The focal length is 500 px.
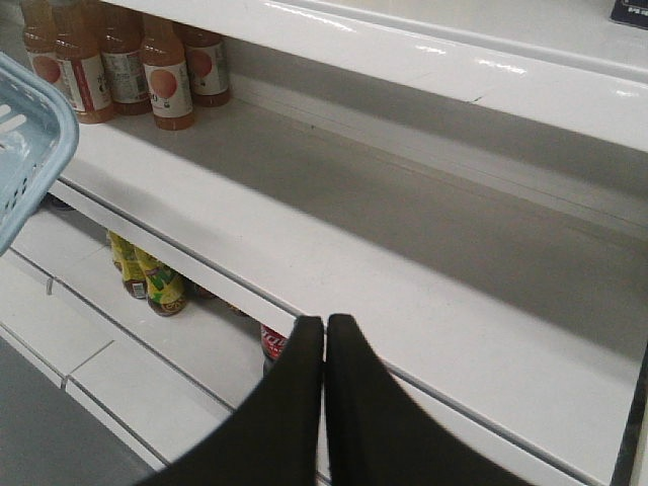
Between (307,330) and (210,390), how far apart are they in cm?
73.7

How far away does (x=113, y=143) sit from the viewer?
30.38 inches

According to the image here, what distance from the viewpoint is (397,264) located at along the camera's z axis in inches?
22.29

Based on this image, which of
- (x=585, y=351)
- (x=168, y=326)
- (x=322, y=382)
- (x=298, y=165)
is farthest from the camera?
(x=168, y=326)

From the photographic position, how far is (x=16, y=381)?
3.704 ft

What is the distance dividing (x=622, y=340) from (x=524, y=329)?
0.298 feet

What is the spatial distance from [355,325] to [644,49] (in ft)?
0.817

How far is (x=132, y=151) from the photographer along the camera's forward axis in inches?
29.76

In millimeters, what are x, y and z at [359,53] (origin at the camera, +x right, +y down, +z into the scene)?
(20, -98, 283)

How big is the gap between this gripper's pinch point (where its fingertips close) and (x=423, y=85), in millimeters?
188

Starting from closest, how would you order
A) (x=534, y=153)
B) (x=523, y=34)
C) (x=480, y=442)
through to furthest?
(x=523, y=34), (x=480, y=442), (x=534, y=153)

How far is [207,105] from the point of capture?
86.0 cm

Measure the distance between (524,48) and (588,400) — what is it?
32.7 cm

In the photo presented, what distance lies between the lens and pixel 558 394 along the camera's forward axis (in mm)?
435

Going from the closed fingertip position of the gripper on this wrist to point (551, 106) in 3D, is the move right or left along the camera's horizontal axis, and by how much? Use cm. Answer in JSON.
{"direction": "right", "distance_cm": 10.7}

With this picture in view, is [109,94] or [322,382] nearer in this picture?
[322,382]

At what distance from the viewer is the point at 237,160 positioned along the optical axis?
0.753 meters

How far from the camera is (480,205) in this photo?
2.173ft

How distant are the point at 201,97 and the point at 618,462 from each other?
746 millimetres

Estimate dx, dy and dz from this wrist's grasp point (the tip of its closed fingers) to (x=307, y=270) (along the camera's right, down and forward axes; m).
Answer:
(-0.019, 0.019, 0.436)

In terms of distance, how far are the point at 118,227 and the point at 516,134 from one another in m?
0.506

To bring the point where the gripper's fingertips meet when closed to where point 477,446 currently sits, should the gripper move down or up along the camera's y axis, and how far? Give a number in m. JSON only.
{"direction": "down", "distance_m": 0.148}

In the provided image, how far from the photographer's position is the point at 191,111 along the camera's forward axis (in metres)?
0.820

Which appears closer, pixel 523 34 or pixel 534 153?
pixel 523 34

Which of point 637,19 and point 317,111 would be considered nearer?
point 637,19

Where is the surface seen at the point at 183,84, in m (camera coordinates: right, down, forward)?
(-0.217, -0.219, 0.777)

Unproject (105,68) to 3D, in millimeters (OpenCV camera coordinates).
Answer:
(-334, -242, 772)
